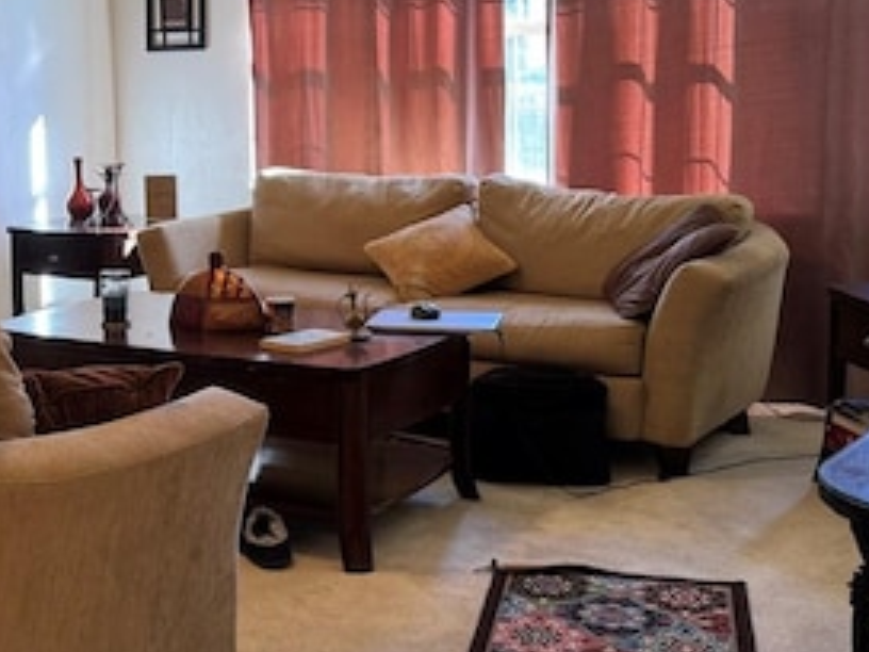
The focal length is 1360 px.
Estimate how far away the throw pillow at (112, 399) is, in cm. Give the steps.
Edges: (25, 390), (182, 381)
Physical size: about 28.9 cm
Size in pixels = sqrt((182 - 25)^2 + (390 - 381)^2) = 157 px
Distance from the camera = focal length * physical size / size in pixels = 1360 * 28.9 / 157 = 250.3 cm
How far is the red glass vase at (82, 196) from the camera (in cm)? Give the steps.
Edges: (80, 156), (79, 227)
Physical size: about 30.6 cm
Size in pixels = sqrt((80 - 79)^2 + (227 - 156)^2) = 71 px
Distance from the camera = focal length * physical size / size in pixels = 1360 * 30.6 / 71 = 586.1 cm
